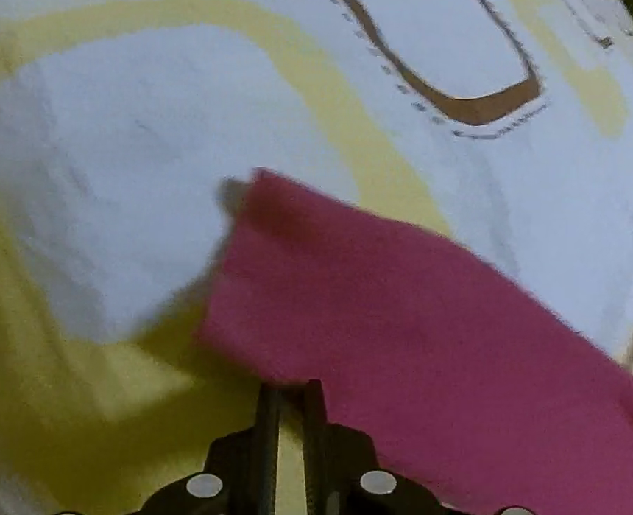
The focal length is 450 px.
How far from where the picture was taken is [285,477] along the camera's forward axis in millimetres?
132

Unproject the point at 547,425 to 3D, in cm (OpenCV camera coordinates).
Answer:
(11.3, 7.9, 18.6)

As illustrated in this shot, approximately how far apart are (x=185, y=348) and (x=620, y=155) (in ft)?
1.573

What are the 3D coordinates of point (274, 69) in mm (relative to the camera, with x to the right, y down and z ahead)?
(-17, -83, 187)

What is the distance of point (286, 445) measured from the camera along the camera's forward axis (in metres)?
0.134

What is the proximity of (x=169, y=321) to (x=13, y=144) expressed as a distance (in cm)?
8.2

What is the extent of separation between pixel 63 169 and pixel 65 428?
0.083 m

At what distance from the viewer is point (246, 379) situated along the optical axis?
13.8cm

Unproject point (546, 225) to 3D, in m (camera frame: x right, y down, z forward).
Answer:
(0.148, -0.022, 0.262)

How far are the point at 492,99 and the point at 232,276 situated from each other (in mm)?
235

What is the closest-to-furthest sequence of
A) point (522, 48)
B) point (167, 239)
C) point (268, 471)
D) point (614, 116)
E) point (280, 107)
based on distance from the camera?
1. point (268, 471)
2. point (167, 239)
3. point (280, 107)
4. point (522, 48)
5. point (614, 116)

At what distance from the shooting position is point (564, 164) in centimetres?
31.0

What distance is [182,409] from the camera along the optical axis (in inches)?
5.01

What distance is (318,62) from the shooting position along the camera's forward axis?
8.01 inches

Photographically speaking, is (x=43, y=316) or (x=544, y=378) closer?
(x=43, y=316)

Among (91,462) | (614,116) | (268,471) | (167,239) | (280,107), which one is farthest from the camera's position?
(614,116)

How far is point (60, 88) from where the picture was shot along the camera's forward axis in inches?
5.34

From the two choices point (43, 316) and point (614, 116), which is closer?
point (43, 316)

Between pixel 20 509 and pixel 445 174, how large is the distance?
0.763 ft

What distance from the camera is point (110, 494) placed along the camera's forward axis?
11.3 cm

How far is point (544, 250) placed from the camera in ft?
0.824

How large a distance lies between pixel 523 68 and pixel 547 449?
305 millimetres

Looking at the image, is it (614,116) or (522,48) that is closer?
(522,48)
